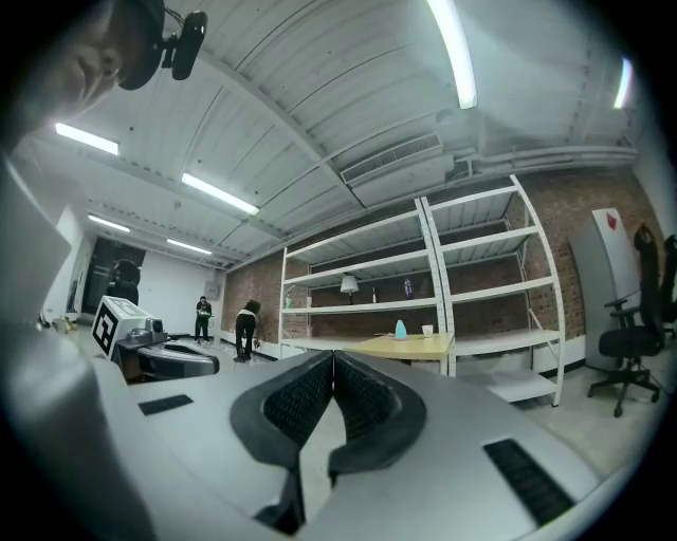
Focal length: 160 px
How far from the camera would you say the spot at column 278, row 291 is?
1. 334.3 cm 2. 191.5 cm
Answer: 1
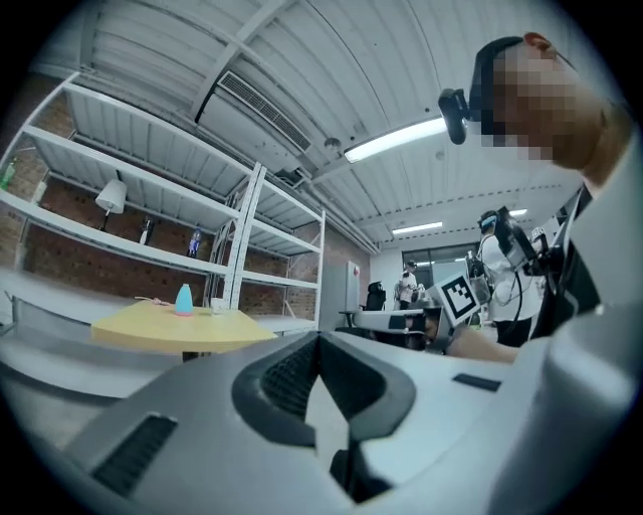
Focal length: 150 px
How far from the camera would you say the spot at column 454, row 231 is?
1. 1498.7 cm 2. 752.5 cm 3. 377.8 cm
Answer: 3
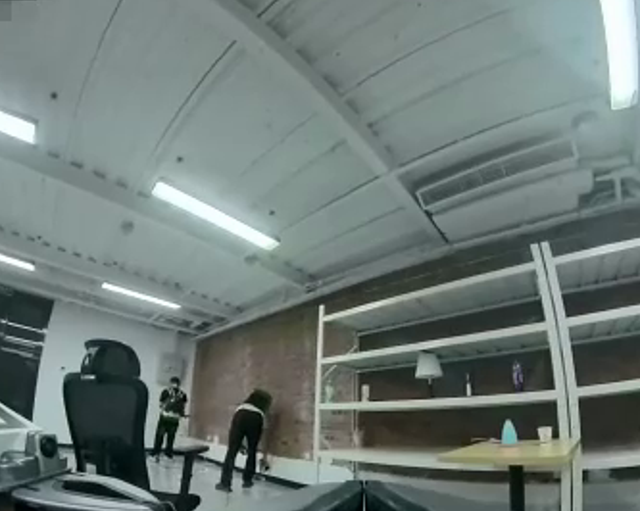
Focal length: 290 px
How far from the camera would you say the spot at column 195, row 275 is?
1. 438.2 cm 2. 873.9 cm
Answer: 1
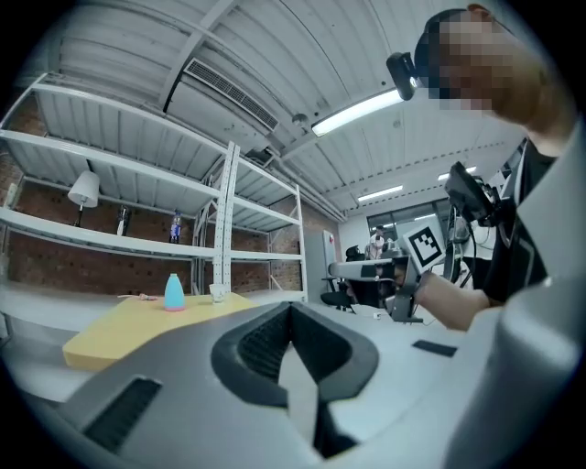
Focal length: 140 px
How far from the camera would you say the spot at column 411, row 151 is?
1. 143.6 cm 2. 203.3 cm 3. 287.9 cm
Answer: 2
